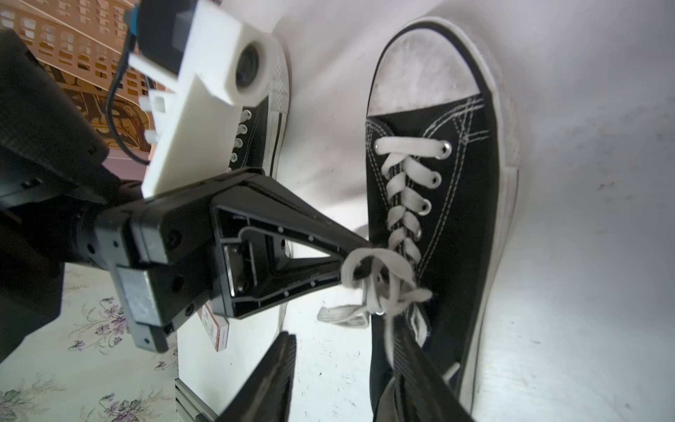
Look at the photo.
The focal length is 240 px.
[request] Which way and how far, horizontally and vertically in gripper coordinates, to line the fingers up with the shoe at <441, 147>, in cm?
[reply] Right by 5.6 centimeters, up by 5.8 centimeters.
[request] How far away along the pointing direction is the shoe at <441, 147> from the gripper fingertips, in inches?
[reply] 2.8 inches.
